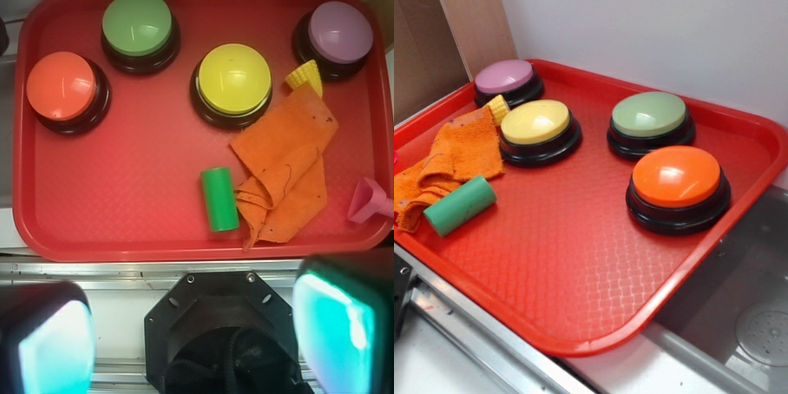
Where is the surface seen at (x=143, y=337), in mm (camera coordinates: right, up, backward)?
(-55, -144, -271)

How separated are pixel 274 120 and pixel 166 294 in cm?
19.7

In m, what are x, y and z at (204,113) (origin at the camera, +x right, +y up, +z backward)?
(0.007, 0.084, -0.272)

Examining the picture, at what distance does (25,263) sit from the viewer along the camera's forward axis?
0.898 feet

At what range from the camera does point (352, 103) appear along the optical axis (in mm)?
277

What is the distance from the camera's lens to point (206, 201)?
25.8 cm

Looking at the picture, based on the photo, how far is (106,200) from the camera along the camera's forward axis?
278mm

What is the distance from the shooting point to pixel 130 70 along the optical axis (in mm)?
279

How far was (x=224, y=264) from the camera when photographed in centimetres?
26.3

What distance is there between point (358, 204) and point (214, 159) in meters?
0.149

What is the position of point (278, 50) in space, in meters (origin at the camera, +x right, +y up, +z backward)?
(0.087, 0.156, -0.284)

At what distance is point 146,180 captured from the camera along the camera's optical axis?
0.922 feet

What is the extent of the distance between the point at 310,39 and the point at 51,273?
35.0 cm

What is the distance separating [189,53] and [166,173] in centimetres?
13.3

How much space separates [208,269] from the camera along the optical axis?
10.34 inches

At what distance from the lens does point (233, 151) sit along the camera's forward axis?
0.280 meters

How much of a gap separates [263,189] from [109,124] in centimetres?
17.2

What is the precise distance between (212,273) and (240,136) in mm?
136
